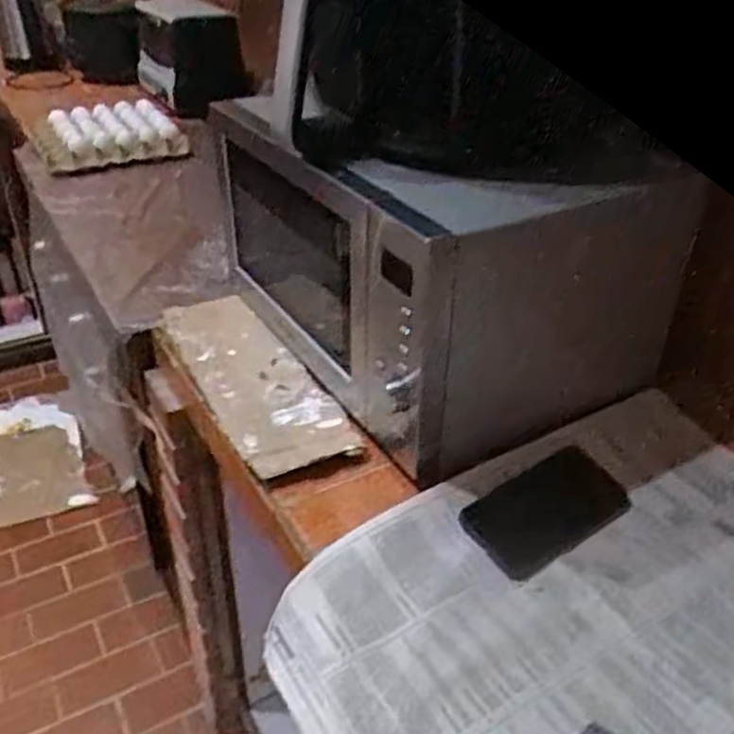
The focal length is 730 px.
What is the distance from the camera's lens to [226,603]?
1.153 metres

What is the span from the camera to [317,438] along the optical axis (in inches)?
30.29

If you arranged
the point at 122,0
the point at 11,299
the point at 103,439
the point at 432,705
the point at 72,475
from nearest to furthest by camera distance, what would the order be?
the point at 432,705, the point at 103,439, the point at 122,0, the point at 72,475, the point at 11,299

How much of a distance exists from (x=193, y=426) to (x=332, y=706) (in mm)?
494

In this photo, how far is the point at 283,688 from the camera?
562mm

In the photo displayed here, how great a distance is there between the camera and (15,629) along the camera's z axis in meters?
1.659

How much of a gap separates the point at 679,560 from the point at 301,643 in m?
0.342

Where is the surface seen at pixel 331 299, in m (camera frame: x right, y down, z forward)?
(-0.052, -0.099, 1.063)

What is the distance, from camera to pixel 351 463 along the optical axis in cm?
75.5

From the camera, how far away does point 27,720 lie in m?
1.505

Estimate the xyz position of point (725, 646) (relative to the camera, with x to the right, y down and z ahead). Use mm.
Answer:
(285, 223, 578)

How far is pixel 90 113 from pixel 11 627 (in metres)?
1.162

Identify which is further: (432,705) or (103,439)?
(103,439)

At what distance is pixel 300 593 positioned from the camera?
24.60 inches

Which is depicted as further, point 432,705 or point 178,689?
point 178,689

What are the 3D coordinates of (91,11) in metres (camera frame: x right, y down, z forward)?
(-0.740, -0.953, 1.948)

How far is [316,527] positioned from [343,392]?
166 millimetres

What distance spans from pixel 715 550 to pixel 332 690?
369 millimetres

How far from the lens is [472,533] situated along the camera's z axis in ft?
2.176

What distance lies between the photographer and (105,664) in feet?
5.195

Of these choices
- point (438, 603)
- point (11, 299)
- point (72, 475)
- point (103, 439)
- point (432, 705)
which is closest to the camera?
point (432, 705)

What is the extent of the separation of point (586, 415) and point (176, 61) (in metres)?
1.285

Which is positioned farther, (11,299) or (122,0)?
(11,299)
